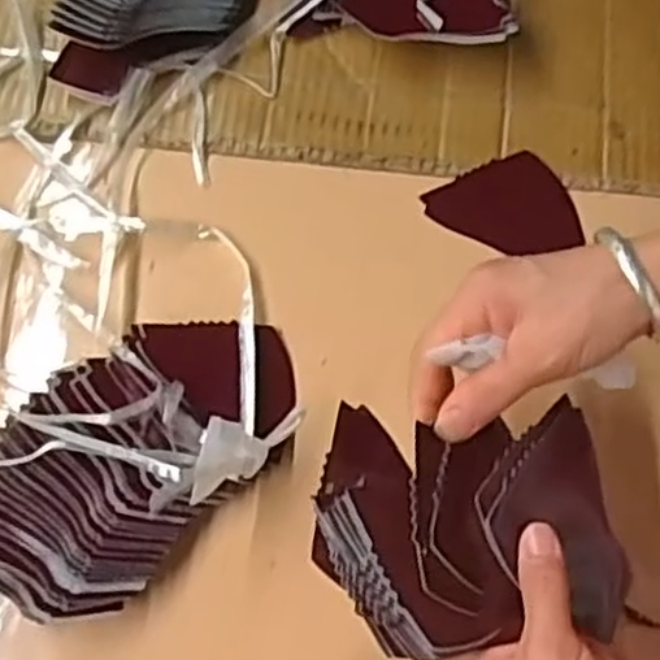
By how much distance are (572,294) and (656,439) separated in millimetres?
150

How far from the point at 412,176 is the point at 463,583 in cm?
25.1

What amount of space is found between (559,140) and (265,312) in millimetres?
210

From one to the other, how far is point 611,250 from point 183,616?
28.8 centimetres

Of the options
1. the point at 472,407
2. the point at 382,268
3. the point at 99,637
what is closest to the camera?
the point at 472,407

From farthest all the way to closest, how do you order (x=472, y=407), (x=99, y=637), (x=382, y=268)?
(x=382, y=268), (x=99, y=637), (x=472, y=407)

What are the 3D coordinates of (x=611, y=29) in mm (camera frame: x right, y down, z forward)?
(185, -197, 567)

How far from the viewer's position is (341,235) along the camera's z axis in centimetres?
54.3

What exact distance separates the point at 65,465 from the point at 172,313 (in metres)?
0.110

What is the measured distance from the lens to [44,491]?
1.542 ft

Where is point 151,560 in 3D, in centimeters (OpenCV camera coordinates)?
(-9.0, 11.5, 47.4)

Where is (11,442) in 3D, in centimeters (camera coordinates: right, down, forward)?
(-16.3, 5.6, 47.8)

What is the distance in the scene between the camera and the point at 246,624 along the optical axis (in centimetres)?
48.8

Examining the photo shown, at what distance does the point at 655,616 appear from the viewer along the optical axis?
47.4 centimetres

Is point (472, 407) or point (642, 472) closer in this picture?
point (472, 407)

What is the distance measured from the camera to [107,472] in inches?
18.81

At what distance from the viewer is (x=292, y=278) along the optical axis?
53.7 cm

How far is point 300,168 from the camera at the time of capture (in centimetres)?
55.3

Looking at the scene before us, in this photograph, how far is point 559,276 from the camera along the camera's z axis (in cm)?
39.7

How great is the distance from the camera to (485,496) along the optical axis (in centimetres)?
42.1

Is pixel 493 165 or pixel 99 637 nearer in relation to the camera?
pixel 99 637

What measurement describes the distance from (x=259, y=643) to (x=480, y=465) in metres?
0.157

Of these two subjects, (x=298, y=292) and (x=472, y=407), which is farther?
(x=298, y=292)
